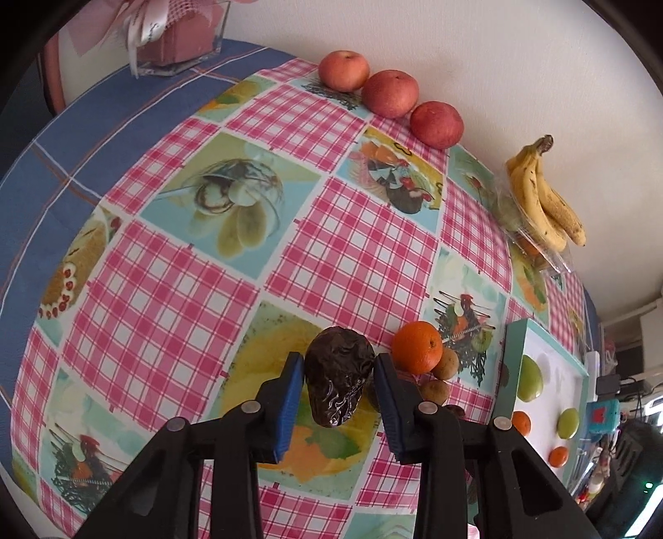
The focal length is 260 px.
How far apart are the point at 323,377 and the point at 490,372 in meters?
0.20

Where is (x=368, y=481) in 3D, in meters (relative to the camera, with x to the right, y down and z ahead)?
(0.024, 0.140, 0.149)

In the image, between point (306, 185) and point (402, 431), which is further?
point (306, 185)

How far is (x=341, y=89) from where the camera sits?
267mm

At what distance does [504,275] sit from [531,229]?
2.98 inches

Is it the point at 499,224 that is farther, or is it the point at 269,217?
the point at 499,224

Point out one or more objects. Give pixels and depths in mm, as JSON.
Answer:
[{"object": "date", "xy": [339, 375], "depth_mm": 113}]

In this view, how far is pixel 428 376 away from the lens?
0.19 metres

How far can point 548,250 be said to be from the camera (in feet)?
0.85

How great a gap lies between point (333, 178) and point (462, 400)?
0.23 meters

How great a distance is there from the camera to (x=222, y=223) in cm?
16.9

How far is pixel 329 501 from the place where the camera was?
135mm

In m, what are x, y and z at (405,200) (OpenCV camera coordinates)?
(0.068, -0.090, 0.234)

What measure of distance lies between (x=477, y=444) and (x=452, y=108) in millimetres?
380

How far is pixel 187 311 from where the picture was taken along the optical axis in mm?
144

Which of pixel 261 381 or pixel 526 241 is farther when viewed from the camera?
pixel 526 241

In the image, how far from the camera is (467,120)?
302 millimetres

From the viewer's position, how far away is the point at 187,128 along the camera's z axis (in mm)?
180
